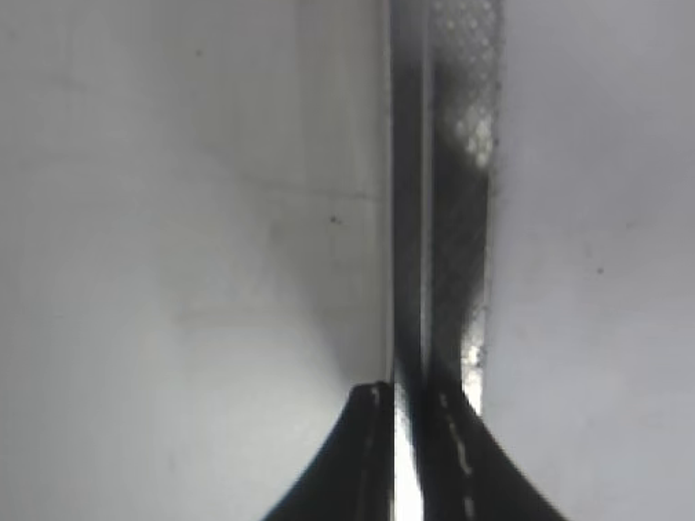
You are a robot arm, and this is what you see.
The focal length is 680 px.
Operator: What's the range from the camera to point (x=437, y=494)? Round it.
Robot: 4 in
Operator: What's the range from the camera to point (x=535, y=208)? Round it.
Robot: 5 in
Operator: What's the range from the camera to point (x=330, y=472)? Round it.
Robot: 4 in
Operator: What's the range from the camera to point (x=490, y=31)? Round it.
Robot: 4 in
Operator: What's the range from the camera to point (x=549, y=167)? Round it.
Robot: 4 in
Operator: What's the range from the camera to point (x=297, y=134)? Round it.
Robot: 4 in
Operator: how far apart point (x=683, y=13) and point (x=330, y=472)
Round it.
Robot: 3 in
